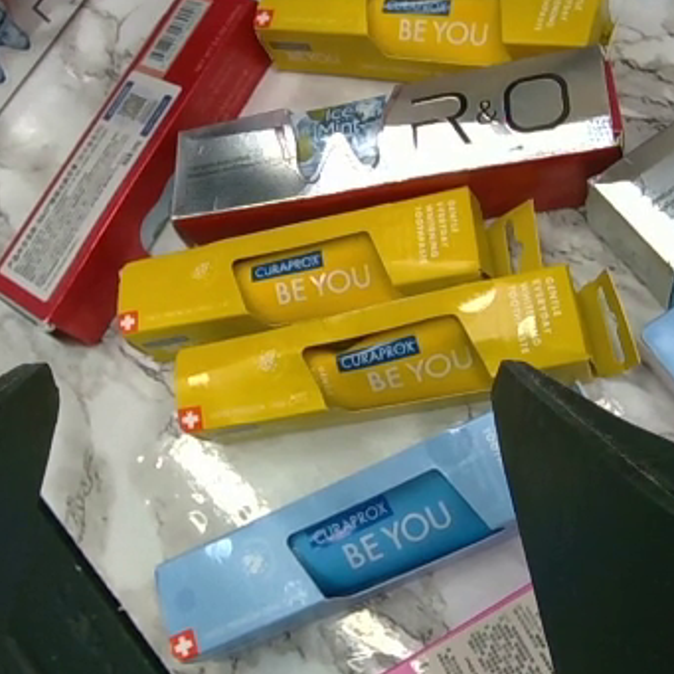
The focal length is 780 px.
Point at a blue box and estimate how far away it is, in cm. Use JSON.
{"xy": [429, 503], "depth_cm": 27.3}
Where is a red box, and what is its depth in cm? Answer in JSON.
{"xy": [202, 62], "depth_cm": 37.3}
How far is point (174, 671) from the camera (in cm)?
31.3
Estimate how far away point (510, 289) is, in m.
0.277
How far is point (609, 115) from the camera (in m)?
0.281
